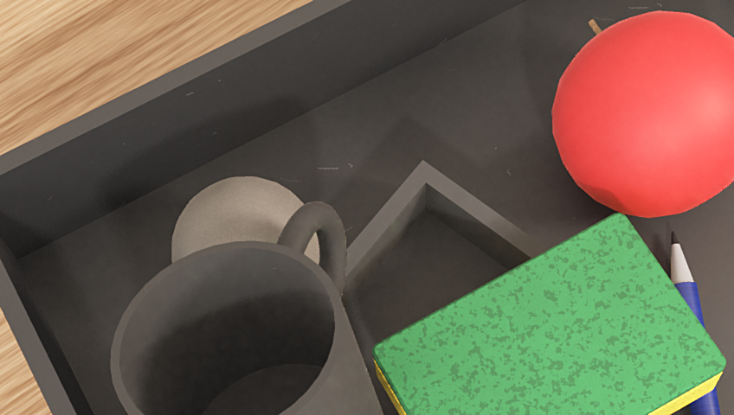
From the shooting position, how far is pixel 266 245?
46.9 centimetres

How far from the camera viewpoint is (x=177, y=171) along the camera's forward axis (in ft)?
1.93

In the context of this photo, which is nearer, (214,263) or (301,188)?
(214,263)

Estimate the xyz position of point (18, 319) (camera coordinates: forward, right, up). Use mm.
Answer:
(497, -120, -39)

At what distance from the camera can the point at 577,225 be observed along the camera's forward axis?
58.1cm

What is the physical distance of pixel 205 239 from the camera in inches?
20.71

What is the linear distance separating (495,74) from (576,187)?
61 mm

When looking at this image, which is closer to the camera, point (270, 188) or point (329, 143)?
point (270, 188)

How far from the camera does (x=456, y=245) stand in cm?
57.6

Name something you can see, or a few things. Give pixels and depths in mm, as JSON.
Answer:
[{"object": "sponge", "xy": [558, 339], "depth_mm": 502}]

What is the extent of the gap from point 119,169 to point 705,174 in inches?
8.77

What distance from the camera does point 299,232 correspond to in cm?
48.1

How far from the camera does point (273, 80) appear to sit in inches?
22.20

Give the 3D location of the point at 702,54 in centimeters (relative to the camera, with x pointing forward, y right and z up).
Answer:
(52.1, 12.2, 5.5)

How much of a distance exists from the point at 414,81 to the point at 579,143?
98mm

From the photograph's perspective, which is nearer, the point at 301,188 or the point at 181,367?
the point at 181,367

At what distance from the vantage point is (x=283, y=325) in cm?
50.5

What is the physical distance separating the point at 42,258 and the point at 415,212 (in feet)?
0.50
